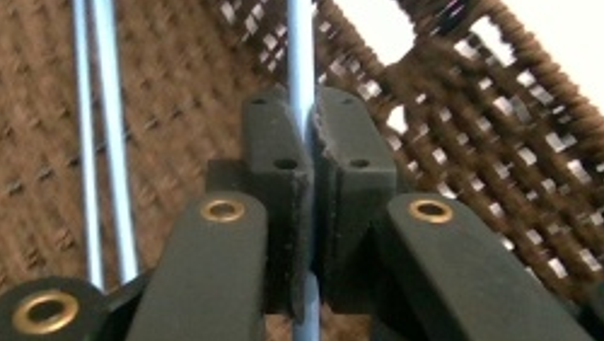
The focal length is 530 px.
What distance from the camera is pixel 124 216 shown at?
0.648 ft

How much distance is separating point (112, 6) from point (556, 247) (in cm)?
20.6

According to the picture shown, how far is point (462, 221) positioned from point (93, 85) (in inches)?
7.18

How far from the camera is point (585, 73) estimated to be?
0.408m

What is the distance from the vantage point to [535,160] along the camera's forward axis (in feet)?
0.600

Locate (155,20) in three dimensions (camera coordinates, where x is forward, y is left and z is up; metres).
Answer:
(0.243, 0.069, 0.070)

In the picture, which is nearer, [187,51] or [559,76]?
[559,76]

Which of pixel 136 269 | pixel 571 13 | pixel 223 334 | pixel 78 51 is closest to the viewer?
pixel 223 334

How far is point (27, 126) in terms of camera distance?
195 mm

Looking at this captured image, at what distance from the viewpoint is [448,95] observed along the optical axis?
0.195 meters

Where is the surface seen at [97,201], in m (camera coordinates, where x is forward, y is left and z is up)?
(0.196, 0.079, -0.012)

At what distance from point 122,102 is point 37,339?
0.177 metres

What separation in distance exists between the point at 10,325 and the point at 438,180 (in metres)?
0.175

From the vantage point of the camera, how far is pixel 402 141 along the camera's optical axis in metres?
0.212

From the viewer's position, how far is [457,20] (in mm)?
181

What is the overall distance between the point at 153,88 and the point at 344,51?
0.084 meters

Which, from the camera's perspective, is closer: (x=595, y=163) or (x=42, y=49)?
(x=595, y=163)

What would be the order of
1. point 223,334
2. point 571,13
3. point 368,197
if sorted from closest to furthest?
point 223,334 → point 368,197 → point 571,13

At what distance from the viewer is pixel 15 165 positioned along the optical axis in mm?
187

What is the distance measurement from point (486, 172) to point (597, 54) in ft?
0.988

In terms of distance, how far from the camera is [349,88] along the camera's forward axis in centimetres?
21.9

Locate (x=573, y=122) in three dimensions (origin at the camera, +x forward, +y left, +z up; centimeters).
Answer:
(16.9, -8.4, 1.5)

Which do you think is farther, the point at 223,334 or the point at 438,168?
the point at 438,168
